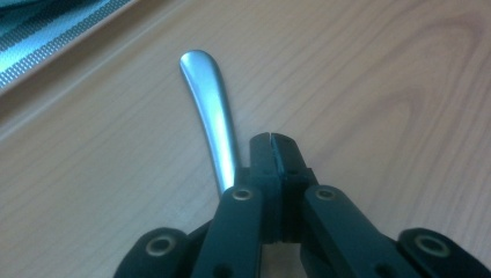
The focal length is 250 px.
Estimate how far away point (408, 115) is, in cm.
12.8
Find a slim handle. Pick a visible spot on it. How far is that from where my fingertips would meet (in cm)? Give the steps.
Where the fingertips would meet: pixel (267, 155), depth ≈ 11.4 cm
Slim handle: pixel (199, 70), depth ≈ 12.6 cm
Forward = object depth - fingertip depth = 12.6 - 11.4 = 1.2 cm
Right of the fingertips ≈ -3.3 cm
Down from the fingertips ≈ -4.2 cm
Distance = √(forward² + right² + down²) = √(1.2² + (-3.3)² + (-4.2)²) = 5.5 cm
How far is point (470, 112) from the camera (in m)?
0.131
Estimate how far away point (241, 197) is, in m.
0.069
